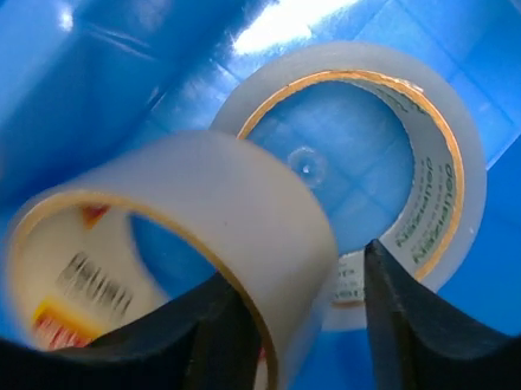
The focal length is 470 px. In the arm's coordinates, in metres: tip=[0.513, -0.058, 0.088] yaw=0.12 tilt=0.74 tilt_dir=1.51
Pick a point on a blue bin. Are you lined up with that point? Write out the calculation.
Blue bin: at (109, 24)
Where the gripper would land if it went straight down: (315, 250)
Gap right in the picture ≈ -0.045 m
Gap up in the picture ≈ 0.060 m
Picture right, in the arm's axes = (cos(yaw), sin(yaw)) = (cos(0.12), sin(0.12)) = (0.993, 0.120)
Picture up, in the arm's axes = (-sin(yaw), cos(yaw)) = (-0.120, 0.993)
Move = gap right * picture right + gap up * picture up = -0.045 * (0.993, 0.120) + 0.060 * (-0.120, 0.993) = (-0.052, 0.054) m
Target = tip + move = (0.513, -0.058) + (-0.052, 0.054) = (0.461, -0.004) m
Length of the move = sqrt((-0.052)^2 + 0.054^2) = 0.075 m
Lined up (within 0.02 m)? 0.075 >= 0.02, so no
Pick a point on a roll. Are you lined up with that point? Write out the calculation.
Roll: at (432, 233)
Where the gripper would land if it went straight down: (315, 250)
Gap right in the picture ≈ 0.045 m
Gap up in the picture ≈ -0.001 m
Picture right, in the arm's axes = (cos(yaw), sin(yaw)) = (cos(0.12), sin(0.12)) = (0.993, 0.120)
Picture up, in the arm's axes = (-sin(yaw), cos(yaw)) = (-0.120, 0.993)
Move = gap right * picture right + gap up * picture up = 0.045 * (0.993, 0.120) + (-0.001) * (-0.120, 0.993) = (0.045, 0.004) m
Target = tip + move = (0.513, -0.058) + (0.045, 0.004) = (0.558, -0.054) m
Length of the move = sqrt(0.045^2 + 0.004^2) = 0.045 m
Lined up (within 0.02 m)? 0.045 >= 0.02, so no
